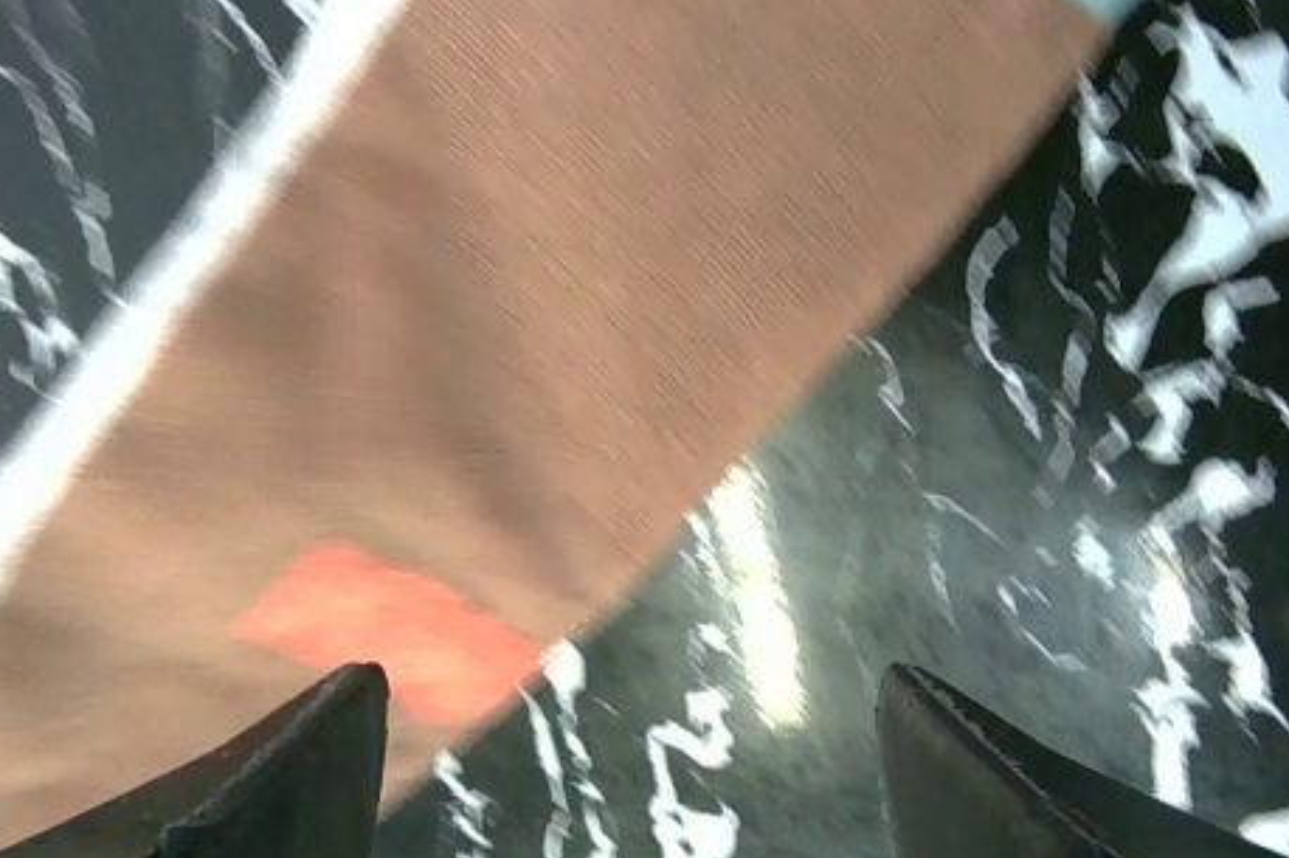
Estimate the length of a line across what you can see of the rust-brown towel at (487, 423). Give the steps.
Actual size ≈ 14.5 cm
Endpoints: (203, 189), (652, 560)
Size in pixels = sqrt((652 - 203)^2 + (560 - 189)^2) = 582 px
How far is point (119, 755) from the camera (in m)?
0.268
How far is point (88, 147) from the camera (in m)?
0.284
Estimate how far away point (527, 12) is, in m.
0.224
